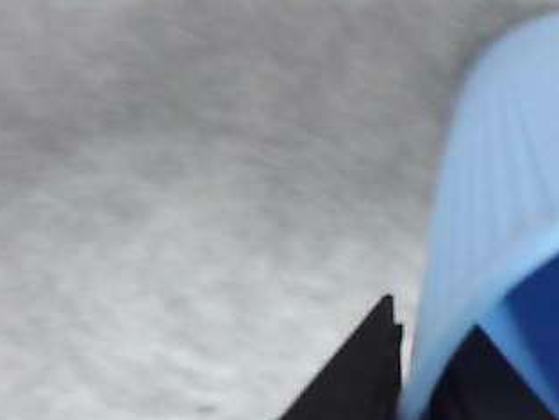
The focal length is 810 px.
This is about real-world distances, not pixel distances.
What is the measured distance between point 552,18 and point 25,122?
120mm

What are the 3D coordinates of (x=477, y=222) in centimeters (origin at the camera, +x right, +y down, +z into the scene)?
(2.4, 0.2, 9.7)

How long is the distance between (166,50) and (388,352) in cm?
10.4

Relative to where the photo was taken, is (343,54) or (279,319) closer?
(343,54)

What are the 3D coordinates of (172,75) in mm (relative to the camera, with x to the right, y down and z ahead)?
(-24, -30, 187)

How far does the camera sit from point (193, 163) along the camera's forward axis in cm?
19.4

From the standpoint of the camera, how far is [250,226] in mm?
200

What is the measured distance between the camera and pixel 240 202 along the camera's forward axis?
7.78 inches

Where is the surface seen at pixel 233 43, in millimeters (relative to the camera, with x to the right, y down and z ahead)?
(-11, -37, 184)

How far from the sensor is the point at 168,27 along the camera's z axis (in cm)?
18.3

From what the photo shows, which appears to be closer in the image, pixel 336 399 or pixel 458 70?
pixel 336 399

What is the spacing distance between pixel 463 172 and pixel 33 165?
0.352 ft

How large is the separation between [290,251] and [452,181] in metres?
0.077

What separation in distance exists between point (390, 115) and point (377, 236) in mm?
31

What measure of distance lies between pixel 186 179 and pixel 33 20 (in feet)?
0.156

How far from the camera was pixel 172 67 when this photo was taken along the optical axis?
0.186 meters

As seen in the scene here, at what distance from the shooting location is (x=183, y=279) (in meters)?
0.204

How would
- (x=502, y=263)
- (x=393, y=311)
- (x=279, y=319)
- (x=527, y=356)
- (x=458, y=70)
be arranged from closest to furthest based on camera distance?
1. (x=502, y=263)
2. (x=393, y=311)
3. (x=527, y=356)
4. (x=458, y=70)
5. (x=279, y=319)

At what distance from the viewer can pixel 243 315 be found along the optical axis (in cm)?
20.8

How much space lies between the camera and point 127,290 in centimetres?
20.5

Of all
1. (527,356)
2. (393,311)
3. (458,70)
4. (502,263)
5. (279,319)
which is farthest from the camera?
(279,319)

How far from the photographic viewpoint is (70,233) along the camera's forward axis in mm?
199
